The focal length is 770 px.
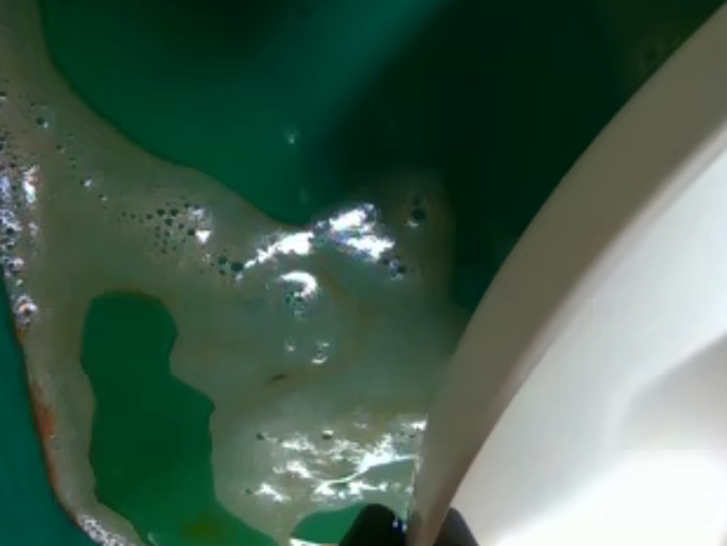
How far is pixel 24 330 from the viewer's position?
0.124 meters

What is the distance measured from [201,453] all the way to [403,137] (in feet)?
0.246

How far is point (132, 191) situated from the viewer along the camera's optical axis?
0.362ft

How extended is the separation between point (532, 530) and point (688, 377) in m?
0.032

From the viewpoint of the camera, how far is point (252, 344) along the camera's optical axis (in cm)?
12.9

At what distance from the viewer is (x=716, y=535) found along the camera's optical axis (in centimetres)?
12.8

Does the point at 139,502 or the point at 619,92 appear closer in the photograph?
the point at 619,92

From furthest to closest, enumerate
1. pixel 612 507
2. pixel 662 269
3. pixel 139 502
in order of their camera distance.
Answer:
1. pixel 139 502
2. pixel 612 507
3. pixel 662 269

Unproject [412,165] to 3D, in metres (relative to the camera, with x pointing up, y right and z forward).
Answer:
(0.015, 0.007, 0.108)

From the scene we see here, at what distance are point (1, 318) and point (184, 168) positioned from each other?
4.0 centimetres

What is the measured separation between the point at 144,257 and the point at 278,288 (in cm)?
2.1

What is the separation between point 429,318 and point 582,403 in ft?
0.106

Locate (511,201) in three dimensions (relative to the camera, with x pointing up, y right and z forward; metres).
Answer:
(0.011, 0.022, 0.112)

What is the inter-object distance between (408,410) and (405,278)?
30mm

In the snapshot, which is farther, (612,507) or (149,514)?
(149,514)

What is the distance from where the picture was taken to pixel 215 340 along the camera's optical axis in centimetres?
12.8

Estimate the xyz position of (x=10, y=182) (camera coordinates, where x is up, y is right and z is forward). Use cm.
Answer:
(1.3, -4.9, 10.8)

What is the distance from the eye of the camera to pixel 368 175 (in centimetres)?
10.9

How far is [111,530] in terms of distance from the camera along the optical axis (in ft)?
0.513

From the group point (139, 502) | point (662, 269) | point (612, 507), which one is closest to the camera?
point (662, 269)

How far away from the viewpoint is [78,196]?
0.110 m

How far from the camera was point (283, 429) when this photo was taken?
0.466 ft

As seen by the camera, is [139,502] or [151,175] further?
[139,502]
